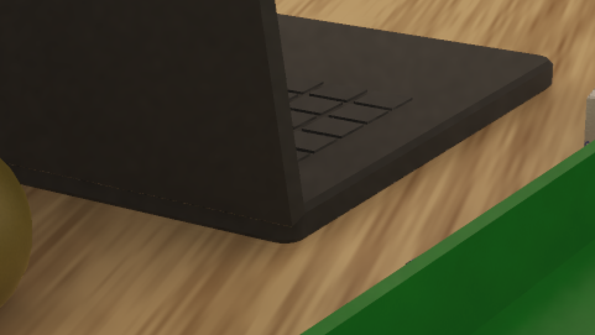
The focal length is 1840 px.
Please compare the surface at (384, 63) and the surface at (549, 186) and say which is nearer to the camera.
the surface at (549, 186)
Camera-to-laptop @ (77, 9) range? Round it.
57 cm
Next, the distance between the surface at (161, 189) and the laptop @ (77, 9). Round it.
7 cm
